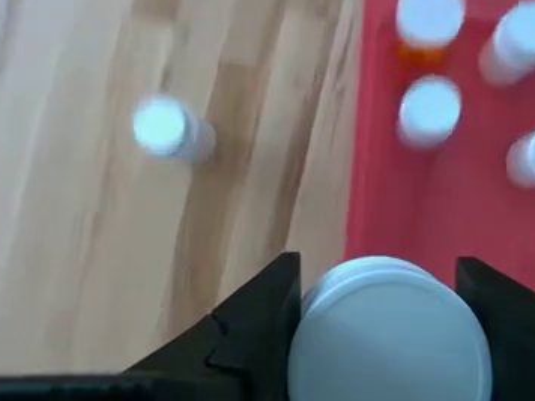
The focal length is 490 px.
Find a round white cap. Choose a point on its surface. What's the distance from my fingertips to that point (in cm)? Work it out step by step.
Where the fingertips would meet: at (387, 283), depth ≈ 11.0 cm
Round white cap: at (430, 12), depth ≈ 32.7 cm
Ahead = object depth - fingertip depth = 32.7 - 11.0 = 21.7 cm
Right of the fingertips ≈ 5.0 cm
Down from the fingertips ≈ -14.4 cm
Straight-line distance = √(ahead² + right² + down²) = √(21.7² + 5.0² + (-14.4)²) = 26.5 cm
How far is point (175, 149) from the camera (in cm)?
33.0
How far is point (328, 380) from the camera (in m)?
0.08
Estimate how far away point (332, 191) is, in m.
0.39
